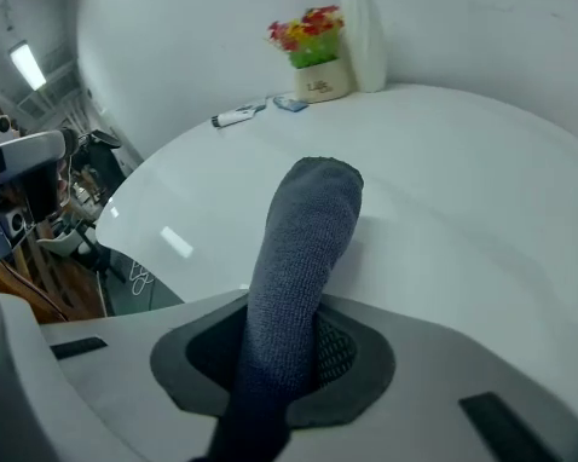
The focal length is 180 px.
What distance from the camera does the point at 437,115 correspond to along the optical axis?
190 millimetres

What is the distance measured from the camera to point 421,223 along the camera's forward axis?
0.121 meters

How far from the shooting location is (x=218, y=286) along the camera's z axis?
0.142 metres

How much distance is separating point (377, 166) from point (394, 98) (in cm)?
21.0

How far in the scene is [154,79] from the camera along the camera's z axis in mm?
641

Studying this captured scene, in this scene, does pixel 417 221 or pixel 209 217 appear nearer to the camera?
pixel 417 221

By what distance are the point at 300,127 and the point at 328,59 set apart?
168 millimetres

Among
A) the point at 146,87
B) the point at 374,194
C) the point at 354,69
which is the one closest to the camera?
the point at 374,194

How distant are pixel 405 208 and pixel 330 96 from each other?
0.310 meters

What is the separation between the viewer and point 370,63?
0.239m

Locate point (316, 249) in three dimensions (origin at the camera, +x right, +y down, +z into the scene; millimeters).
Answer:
(12, 9, 84)

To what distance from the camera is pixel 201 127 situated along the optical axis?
1.764 ft

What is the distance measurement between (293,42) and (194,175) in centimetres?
30.2

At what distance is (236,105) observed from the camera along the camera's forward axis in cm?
57.7

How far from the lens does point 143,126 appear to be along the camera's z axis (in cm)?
118.2

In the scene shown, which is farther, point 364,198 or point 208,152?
point 208,152

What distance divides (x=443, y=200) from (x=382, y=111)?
19.6 centimetres

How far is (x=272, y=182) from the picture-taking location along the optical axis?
205mm

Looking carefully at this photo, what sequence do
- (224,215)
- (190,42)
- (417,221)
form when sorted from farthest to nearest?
(190,42)
(224,215)
(417,221)

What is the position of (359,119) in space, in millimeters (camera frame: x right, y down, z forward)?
(111, -166, 238)

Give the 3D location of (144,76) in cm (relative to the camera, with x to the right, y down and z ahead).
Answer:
(-85.2, -87.9, 65.3)

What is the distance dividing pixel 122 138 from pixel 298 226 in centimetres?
335.1

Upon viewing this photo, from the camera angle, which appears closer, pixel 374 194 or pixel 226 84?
pixel 374 194
